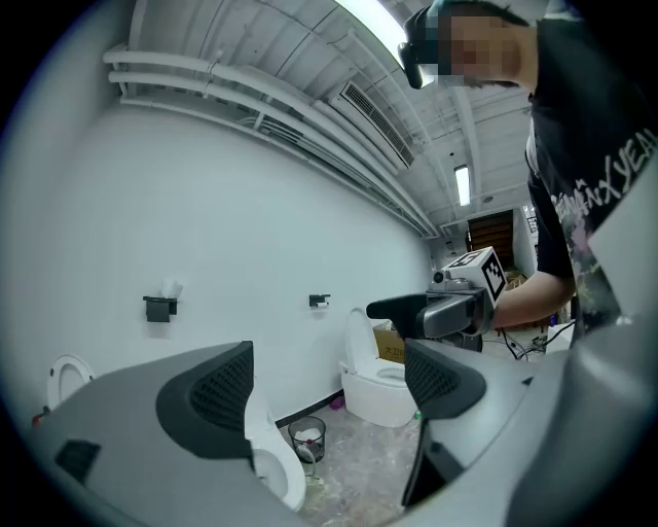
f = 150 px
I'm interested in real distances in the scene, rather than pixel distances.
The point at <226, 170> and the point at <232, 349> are 1.44 m apart.
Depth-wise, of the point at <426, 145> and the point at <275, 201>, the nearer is the point at <275, 201>.
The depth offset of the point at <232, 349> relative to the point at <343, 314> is -1.49 m.
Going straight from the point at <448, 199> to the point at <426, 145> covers 1.65 m.
